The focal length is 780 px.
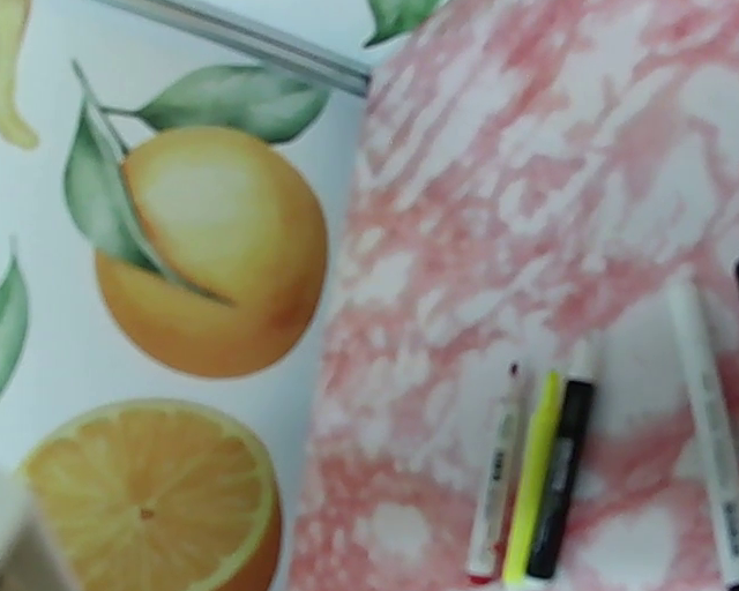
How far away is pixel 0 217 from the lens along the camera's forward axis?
0.73 metres

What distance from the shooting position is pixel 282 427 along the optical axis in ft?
2.68

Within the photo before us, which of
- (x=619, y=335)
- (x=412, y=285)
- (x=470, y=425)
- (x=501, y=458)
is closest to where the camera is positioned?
(x=619, y=335)

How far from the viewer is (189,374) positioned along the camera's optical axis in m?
0.79

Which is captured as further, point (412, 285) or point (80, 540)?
point (80, 540)

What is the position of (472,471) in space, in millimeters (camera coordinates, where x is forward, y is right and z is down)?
(468, 63, 109)

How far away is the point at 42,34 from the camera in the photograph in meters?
0.77

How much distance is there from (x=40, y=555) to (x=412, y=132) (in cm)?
63.7

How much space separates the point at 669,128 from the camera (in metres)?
0.38

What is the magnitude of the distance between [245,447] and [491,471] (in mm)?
427

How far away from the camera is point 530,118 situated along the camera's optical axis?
1.686ft

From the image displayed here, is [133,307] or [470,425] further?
[133,307]

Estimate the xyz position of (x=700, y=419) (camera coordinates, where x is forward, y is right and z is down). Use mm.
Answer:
(296, 136, 52)

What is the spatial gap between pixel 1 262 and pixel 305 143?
0.38 meters

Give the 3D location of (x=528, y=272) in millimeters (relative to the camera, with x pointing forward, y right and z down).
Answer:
(469, 97, -14)

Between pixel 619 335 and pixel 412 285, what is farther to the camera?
pixel 412 285

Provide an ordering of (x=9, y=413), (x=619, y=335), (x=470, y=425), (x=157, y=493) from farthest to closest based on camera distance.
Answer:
1. (x=157, y=493)
2. (x=9, y=413)
3. (x=470, y=425)
4. (x=619, y=335)

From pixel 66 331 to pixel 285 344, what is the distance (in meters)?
0.24

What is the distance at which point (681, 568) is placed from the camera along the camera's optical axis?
0.30 m

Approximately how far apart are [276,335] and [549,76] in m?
0.44

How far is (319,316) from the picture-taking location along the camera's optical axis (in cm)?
85.6

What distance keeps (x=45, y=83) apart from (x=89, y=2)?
11.4 cm

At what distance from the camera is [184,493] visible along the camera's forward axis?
0.76 meters
